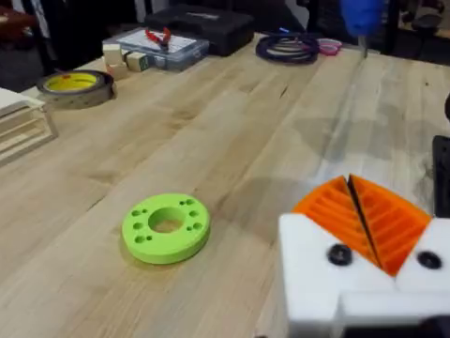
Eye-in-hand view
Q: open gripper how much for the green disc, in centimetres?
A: 8.6
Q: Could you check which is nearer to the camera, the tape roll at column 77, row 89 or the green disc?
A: green disc
